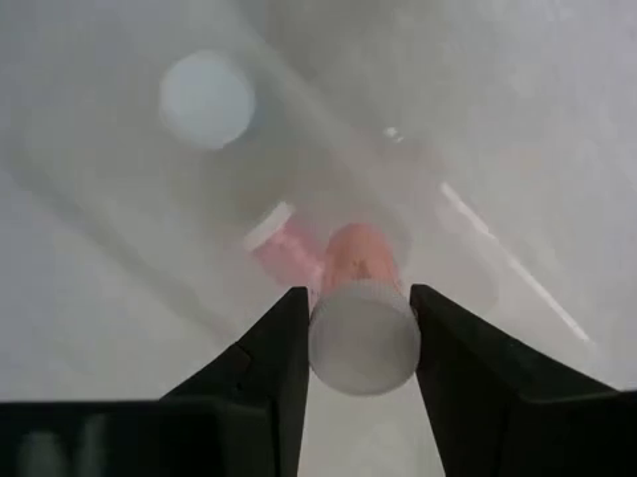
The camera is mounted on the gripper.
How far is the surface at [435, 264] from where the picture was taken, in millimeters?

Depth: 208 millimeters.

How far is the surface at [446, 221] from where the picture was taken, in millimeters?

Depth: 203 millimeters.

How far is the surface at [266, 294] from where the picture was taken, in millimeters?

Depth: 214 millimeters.

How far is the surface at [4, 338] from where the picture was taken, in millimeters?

Depth: 222 millimeters.

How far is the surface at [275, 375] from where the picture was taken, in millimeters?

Depth: 66 millimeters.

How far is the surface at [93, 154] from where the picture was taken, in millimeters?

Depth: 199 millimeters.

